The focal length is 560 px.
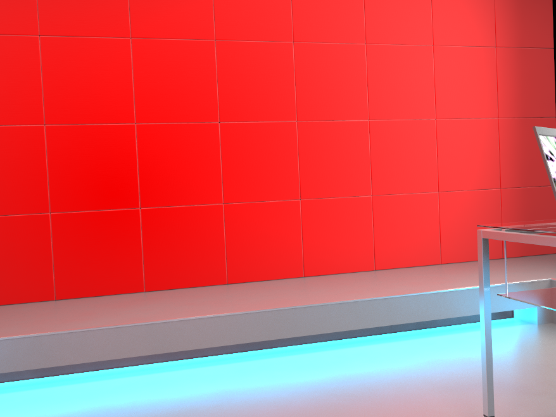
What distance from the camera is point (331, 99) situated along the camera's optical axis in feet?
11.9

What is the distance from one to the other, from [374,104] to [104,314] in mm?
2148

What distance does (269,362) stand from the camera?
8.87 feet

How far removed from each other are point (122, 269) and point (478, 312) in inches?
79.6

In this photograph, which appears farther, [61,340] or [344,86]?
[344,86]

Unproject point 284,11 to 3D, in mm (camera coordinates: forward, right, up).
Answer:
(3529, 42, 1244)

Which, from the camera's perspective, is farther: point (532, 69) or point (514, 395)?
point (532, 69)

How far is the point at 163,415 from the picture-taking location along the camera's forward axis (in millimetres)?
2119

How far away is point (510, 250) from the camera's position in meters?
4.04

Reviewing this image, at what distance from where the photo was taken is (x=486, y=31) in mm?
3946

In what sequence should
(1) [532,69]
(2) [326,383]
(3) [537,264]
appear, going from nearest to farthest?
(2) [326,383], (3) [537,264], (1) [532,69]

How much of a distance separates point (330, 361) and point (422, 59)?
2198mm

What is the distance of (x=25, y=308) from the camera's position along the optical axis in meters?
3.01

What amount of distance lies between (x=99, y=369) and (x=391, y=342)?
1.48 meters

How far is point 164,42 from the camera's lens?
3327mm

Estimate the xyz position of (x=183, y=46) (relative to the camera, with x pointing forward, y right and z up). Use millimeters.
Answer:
(3360, -565, 973)

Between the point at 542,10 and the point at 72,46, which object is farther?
the point at 542,10

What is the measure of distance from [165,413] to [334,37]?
2535 millimetres

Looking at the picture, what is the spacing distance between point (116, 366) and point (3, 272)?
939mm

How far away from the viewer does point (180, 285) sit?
3.39 metres

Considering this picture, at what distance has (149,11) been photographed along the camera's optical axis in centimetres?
330

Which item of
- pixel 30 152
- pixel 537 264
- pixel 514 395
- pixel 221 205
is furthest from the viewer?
pixel 537 264

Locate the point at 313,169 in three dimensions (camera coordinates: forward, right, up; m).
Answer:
(3.61, 0.23, 0.25)
